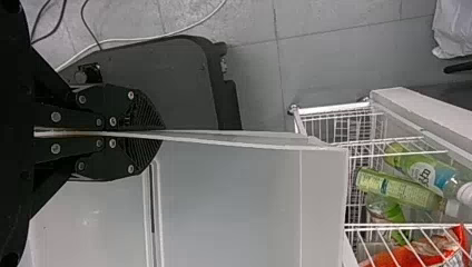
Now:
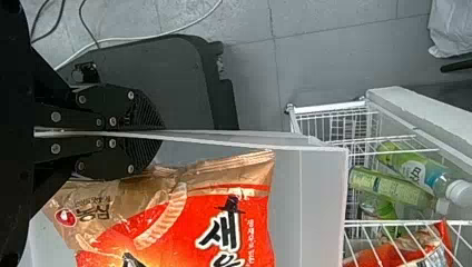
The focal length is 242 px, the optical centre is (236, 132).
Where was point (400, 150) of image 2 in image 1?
[407, 152]
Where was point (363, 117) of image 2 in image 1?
[367, 118]
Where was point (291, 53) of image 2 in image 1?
[294, 54]
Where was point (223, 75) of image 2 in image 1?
[226, 76]
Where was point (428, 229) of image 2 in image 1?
[445, 234]
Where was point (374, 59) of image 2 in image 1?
[378, 60]
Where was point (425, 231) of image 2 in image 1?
[442, 236]
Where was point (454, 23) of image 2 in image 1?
[460, 24]
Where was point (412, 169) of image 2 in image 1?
[421, 171]
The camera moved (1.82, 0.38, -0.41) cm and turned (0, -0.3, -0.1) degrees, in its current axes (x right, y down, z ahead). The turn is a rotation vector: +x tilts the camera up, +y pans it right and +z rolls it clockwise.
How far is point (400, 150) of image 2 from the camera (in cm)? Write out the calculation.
Same point in image 1: (407, 152)
Lens distortion: small
Corrected for the turn = (407, 152) rotated by (0, 0.3, 0.1) degrees = (409, 152)
Shift in x = 409 − 400 = 9 px, too small to triangulate
Depth by eye ≈ 46.2 cm
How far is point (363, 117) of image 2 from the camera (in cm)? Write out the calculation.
Same point in image 1: (367, 118)
Lens distortion: small
Corrected for the turn = (367, 118) rotated by (0, 0.3, 0.1) degrees = (369, 118)
Shift in x = 369 − 363 = 6 px, too small to triangulate
Depth by eye ≈ 80.9 cm
